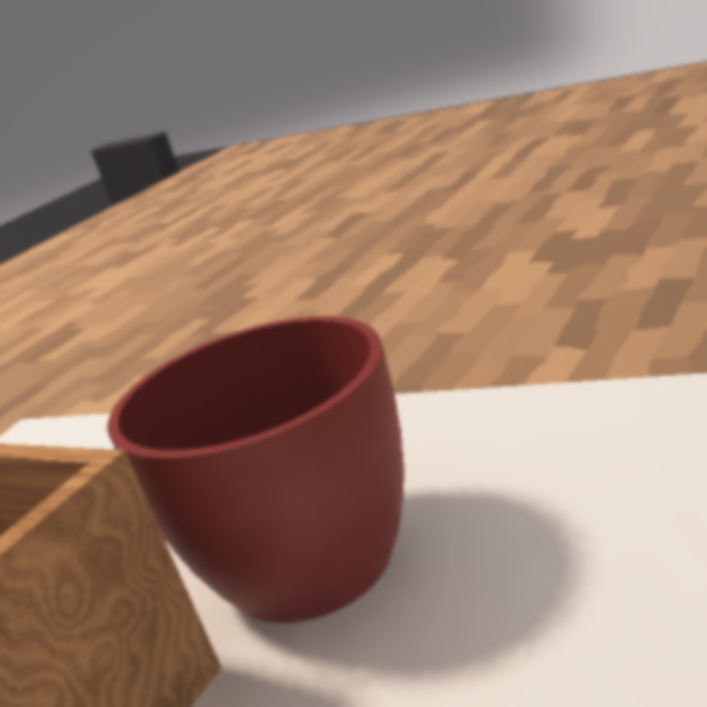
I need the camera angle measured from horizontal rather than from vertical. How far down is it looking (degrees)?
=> About 23°
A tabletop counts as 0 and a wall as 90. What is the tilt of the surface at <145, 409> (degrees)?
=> About 89°
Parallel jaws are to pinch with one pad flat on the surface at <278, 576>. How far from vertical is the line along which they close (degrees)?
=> About 76°
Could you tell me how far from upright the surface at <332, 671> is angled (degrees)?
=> About 90°
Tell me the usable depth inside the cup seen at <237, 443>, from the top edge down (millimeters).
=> About 76mm
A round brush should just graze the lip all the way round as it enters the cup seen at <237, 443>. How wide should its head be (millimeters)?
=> About 86mm
